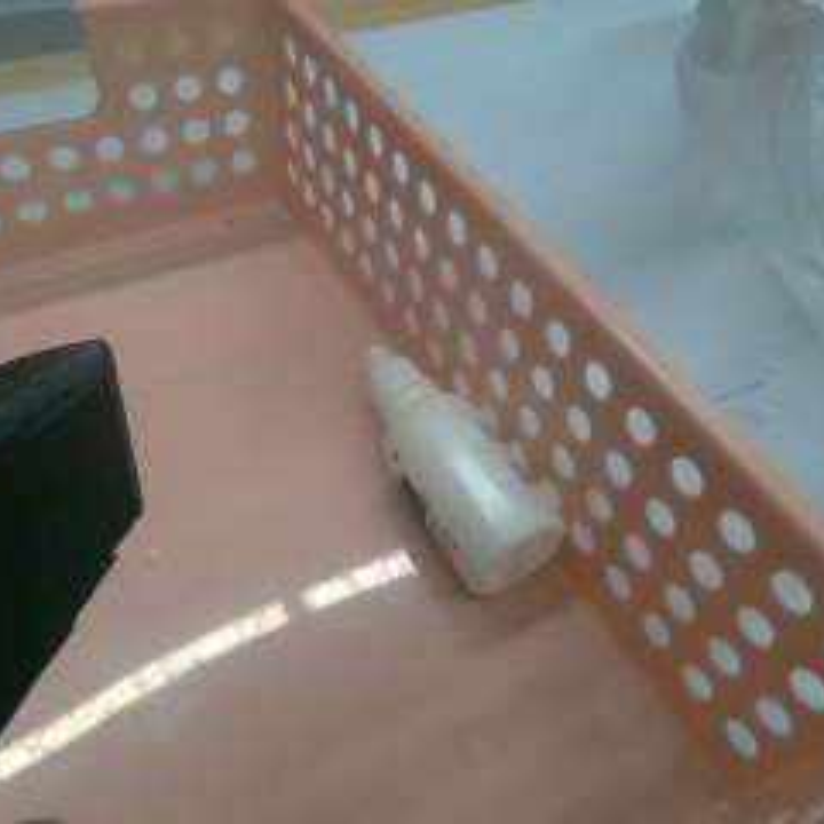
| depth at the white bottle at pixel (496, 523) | 18.7 centimetres |
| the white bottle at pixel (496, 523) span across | 2.5 centimetres |
